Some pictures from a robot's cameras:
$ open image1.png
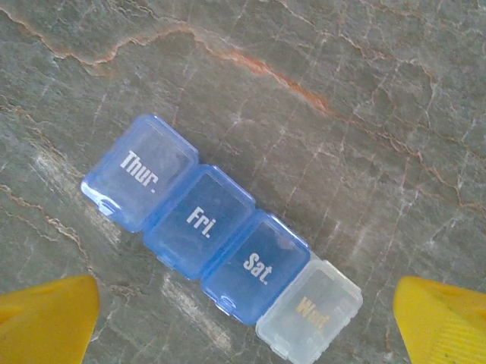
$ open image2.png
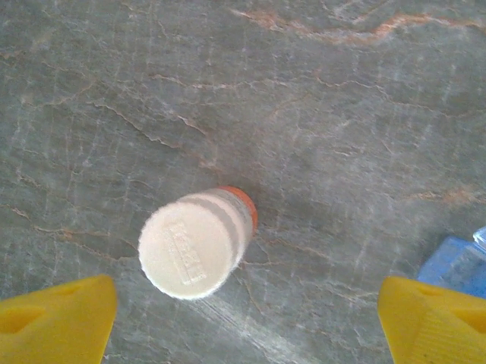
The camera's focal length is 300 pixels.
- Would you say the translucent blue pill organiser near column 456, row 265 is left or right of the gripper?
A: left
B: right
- B
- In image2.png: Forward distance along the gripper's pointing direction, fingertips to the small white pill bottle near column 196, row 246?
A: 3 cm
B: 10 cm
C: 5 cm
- A
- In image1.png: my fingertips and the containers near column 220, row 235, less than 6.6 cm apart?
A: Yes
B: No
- A
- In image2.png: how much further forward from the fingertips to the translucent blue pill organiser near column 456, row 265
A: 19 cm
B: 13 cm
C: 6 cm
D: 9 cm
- C
